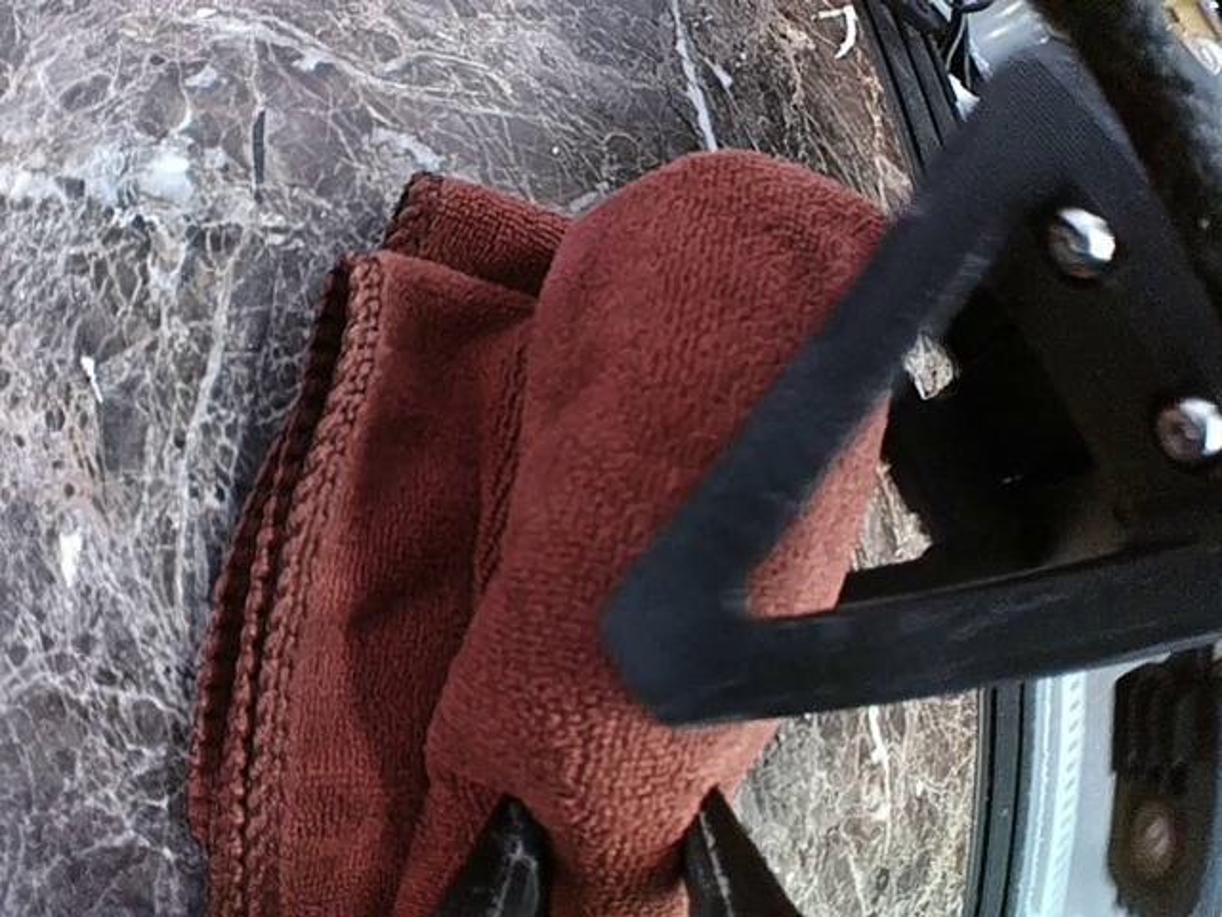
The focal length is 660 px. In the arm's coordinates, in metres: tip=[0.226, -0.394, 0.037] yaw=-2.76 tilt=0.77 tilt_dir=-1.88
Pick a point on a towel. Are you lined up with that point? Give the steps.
Towel: pixel (634, 348)
Going straight down, the gripper lands at: (534, 763)
Error right in the picture ≈ -0.009 m (measured in the arm's xy plane; from this camera angle, the point appears right of the landing spot)
Error up in the picture ≈ 0.065 m
Picture right, in the arm's axes = (cos(yaw), sin(yaw)) = (cos(-2.76), sin(-2.76)) = (-0.928, -0.372)
Picture up, in the arm's axes = (-sin(yaw), cos(yaw)) = (0.372, -0.928)
Move = error right × picture right + error up × picture up = -0.009 × (-0.928, -0.372) + 0.065 × (0.372, -0.928) = (0.033, -0.057) m
Goal = tip + move = (0.226, -0.394) + (0.033, -0.057) = (0.259, -0.451) m
Length of the move = √(0.033² + (-0.057)²) = 0.066 m
Lined up (within 0.02 m)? 0.066 ≥ 0.02, so no
